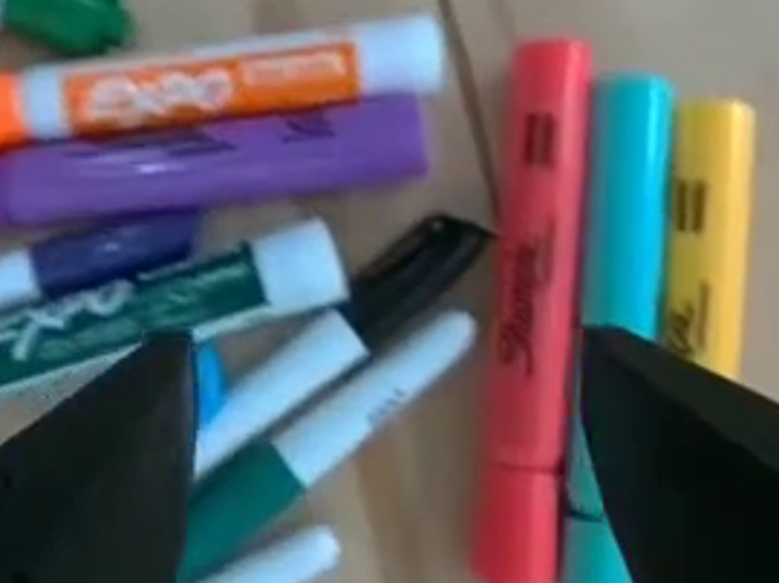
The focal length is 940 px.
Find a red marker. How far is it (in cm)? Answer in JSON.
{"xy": [546, 128], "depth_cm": 20.3}
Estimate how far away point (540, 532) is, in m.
0.191
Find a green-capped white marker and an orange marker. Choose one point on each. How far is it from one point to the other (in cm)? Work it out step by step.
Green-capped white marker: pixel (214, 295), depth ≈ 19.6 cm
Orange marker: pixel (289, 70), depth ≈ 20.3 cm
Gap across the image ≈ 5.0 cm
Depth gap = 20.3 − 19.6 = 0.7 cm
Total distance = √(gap across the image² + depth gap²) = √(5.0² + 0.7²) = 5.0 cm
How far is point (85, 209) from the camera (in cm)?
20.2
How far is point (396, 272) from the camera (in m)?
0.206
